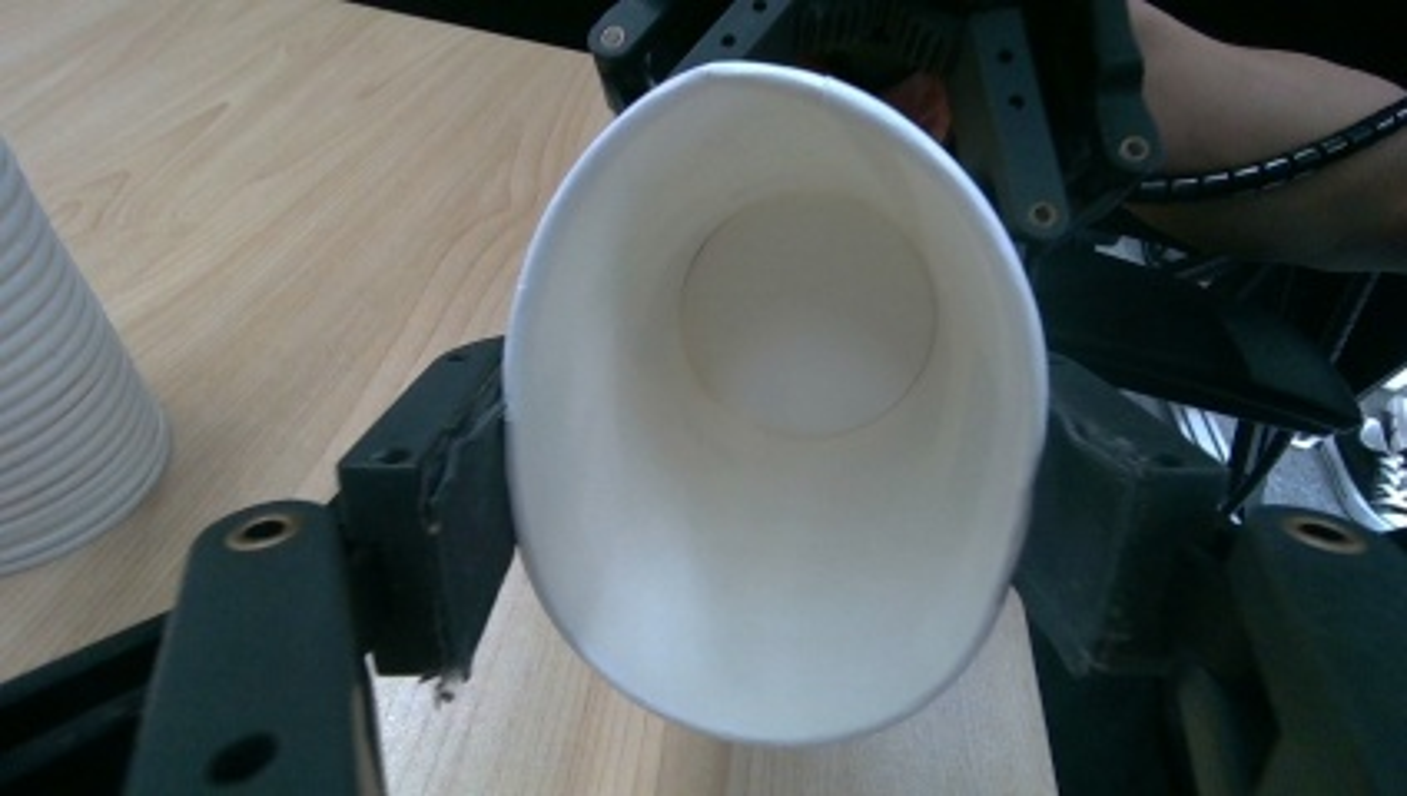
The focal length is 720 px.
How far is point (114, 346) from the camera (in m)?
0.20
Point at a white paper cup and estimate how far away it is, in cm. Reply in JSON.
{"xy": [774, 366], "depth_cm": 13.3}
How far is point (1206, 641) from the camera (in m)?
0.07
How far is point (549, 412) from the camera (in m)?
0.09
